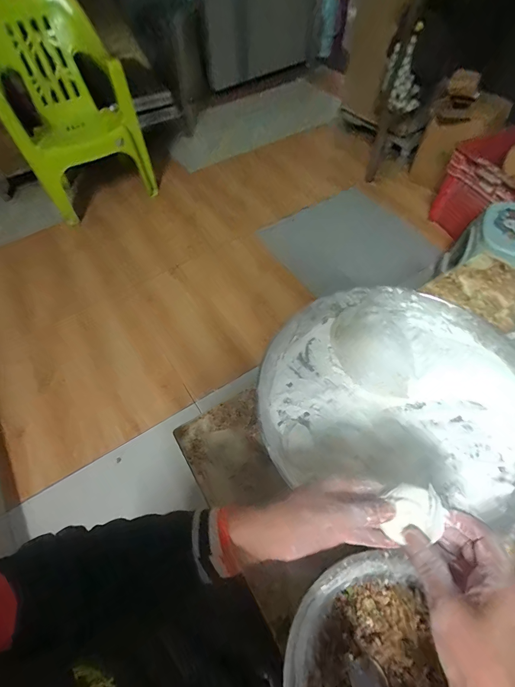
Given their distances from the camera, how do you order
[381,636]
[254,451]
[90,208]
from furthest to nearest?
[90,208] → [254,451] → [381,636]

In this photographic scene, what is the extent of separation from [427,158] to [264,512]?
1.66 m

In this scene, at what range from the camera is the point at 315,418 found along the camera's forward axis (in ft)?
1.62

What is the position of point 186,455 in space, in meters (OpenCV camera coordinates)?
(-0.107, 0.171, 0.476)

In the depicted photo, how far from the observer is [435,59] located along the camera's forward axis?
135.5 cm

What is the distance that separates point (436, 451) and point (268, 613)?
308 millimetres

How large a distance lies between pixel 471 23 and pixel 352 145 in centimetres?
69.5

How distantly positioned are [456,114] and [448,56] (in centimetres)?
23.5

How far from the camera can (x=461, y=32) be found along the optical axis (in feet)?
4.30

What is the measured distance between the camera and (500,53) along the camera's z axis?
1.36 m

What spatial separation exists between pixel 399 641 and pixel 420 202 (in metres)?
1.80

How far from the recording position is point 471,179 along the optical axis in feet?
4.19

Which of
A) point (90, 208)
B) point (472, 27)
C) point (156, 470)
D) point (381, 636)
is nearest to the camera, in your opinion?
point (381, 636)

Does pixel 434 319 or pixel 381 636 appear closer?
pixel 381 636

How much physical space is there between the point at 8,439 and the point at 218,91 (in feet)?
7.60

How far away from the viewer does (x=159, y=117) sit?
1.90 metres

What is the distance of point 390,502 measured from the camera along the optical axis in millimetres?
285

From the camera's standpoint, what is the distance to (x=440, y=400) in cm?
49.6

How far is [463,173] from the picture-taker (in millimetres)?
1275

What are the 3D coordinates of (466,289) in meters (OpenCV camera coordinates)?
(0.386, -0.095, 0.616)

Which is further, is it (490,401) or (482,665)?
(490,401)

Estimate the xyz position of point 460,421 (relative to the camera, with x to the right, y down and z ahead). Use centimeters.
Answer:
(30.0, 11.9, 47.8)
